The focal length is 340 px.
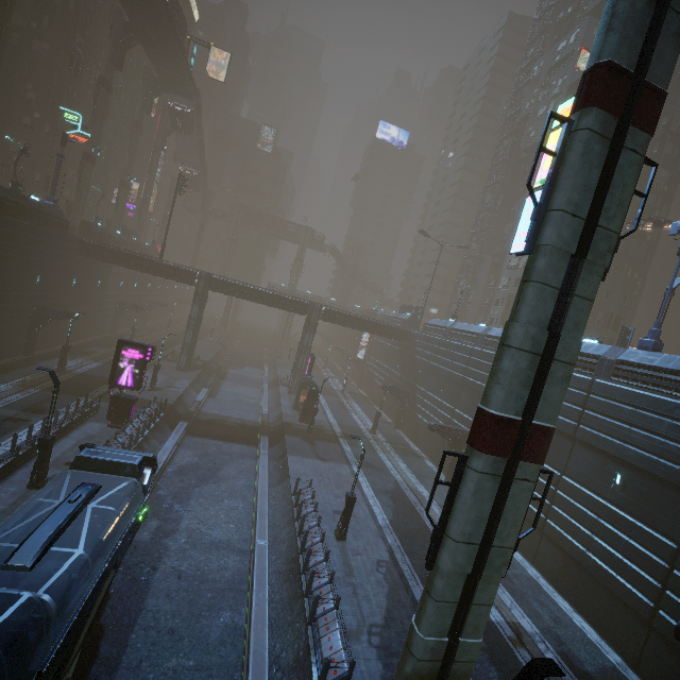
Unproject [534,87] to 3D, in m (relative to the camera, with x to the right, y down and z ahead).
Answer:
(29.33, -37.97, 51.16)

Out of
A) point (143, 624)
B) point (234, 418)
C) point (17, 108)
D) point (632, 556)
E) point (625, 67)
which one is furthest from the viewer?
point (17, 108)

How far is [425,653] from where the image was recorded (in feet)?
31.0

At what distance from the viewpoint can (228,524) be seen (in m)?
18.7

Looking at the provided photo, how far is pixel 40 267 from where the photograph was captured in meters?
31.1

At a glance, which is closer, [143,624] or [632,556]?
[143,624]

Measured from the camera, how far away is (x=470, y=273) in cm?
5831

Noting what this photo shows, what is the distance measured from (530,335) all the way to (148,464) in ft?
46.4

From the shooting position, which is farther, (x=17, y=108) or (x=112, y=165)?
(x=112, y=165)

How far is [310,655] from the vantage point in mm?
11781

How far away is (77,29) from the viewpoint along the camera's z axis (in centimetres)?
4166

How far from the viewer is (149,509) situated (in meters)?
18.1

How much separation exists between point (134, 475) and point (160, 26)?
2028 inches

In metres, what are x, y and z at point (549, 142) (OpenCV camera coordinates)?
(6.40, -6.01, 10.37)

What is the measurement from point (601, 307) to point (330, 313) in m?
33.6

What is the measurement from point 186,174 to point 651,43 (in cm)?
7636

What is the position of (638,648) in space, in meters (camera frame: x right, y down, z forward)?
(13.20, 13.67, 15.05)

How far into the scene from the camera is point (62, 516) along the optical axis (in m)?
9.01

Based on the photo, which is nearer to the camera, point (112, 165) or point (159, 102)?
point (112, 165)

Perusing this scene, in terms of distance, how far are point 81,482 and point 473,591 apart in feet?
42.2

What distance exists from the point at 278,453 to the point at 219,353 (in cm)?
3480

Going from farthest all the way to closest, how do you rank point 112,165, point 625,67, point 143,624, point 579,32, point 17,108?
point 112,165 → point 579,32 → point 17,108 → point 143,624 → point 625,67

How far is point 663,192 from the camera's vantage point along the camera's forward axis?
4075cm
